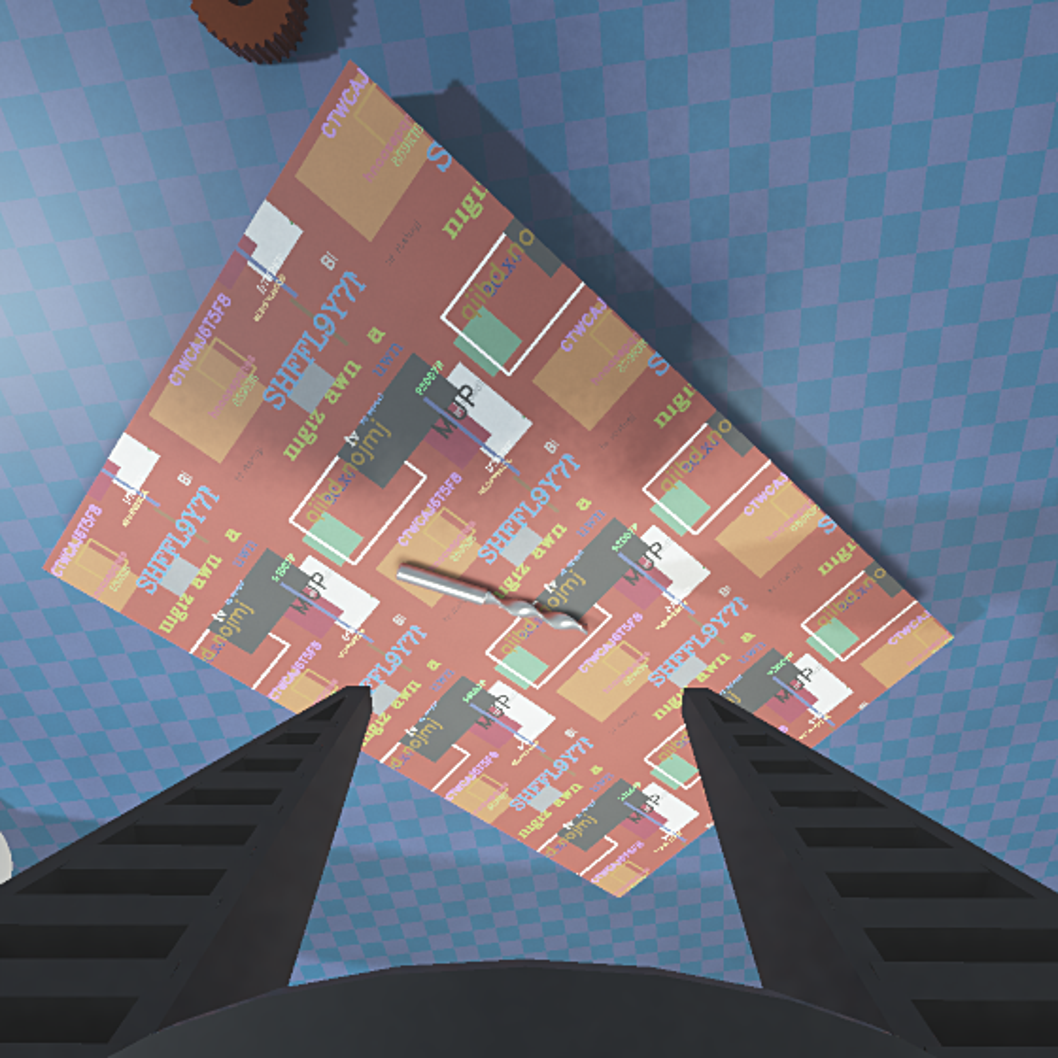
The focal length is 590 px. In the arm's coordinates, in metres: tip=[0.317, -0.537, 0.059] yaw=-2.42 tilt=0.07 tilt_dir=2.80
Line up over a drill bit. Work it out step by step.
Drill bit: at (484, 597)
Spot straight below the gripper: (520, 561)
Gap right in the image ≈ -0.009 m
Gap up in the image ≈ -0.009 m
Image right, in the arm's axes = (cos(yaw), sin(yaw)) = (cos(-2.42), sin(-2.42)) = (-0.751, -0.661)
Image up, in the arm's axes = (-sin(yaw), cos(yaw)) = (0.661, -0.751)
Move = gap right × image right + gap up × image up = -0.009 × (-0.751, -0.661) + (-0.009) × (0.661, -0.751) = (0.001, 0.013) m
New position = tip + move = (0.317, -0.537) + (0.001, 0.013) = (0.318, -0.524) m
Distance to move = √(0.001² + 0.013²) = 0.013 m
Lined up already (within 0.02 m)? 0.013 < 0.02, so yes
